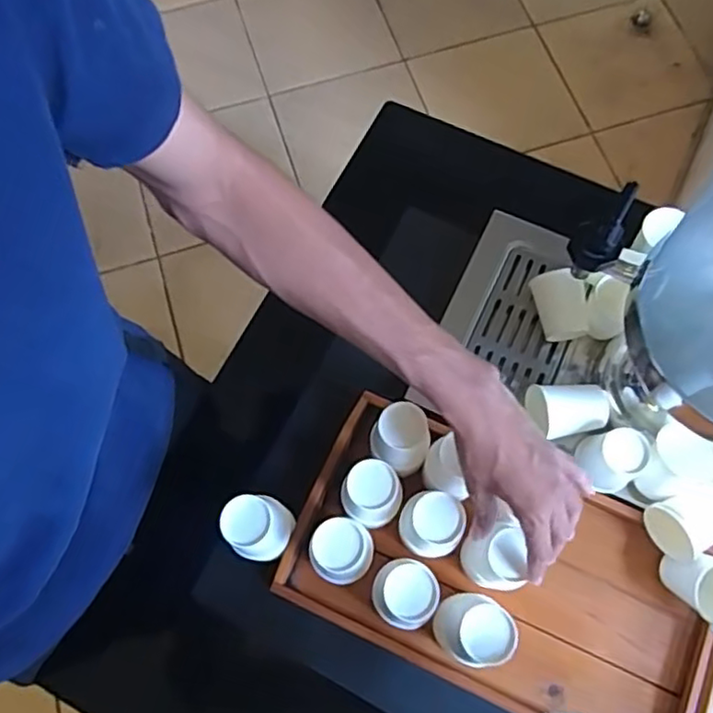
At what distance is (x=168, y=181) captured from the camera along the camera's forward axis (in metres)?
0.388

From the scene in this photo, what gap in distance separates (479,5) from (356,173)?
1.288 meters

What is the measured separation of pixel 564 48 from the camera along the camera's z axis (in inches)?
75.18

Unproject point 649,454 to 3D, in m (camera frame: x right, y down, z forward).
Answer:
(0.272, 0.091, 0.590)

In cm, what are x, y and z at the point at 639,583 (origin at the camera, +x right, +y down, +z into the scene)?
(28.4, 22.8, 64.1)

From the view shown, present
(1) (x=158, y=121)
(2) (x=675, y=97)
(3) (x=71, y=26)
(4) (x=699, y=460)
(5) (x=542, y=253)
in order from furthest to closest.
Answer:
(2) (x=675, y=97) > (5) (x=542, y=253) > (4) (x=699, y=460) > (1) (x=158, y=121) > (3) (x=71, y=26)

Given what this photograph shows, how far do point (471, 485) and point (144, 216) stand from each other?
1.322 meters

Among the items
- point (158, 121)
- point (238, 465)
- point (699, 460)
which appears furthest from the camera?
point (238, 465)

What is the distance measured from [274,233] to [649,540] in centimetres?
49.4

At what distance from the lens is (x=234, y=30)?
182.5 centimetres

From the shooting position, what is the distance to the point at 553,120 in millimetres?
1777

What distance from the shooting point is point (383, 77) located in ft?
5.777

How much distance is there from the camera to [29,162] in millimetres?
284

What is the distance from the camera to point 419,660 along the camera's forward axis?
604 mm

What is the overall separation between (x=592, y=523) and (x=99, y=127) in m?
0.577

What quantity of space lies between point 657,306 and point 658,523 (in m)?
0.228

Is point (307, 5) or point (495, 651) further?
point (307, 5)

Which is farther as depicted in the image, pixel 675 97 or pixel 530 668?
pixel 675 97

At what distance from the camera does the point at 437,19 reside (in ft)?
5.911

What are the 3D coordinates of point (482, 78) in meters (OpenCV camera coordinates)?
(0.356, -0.784, 1.798)

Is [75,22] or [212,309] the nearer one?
[75,22]

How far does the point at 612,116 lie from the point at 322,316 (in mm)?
1725

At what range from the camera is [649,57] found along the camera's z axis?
5.977 feet
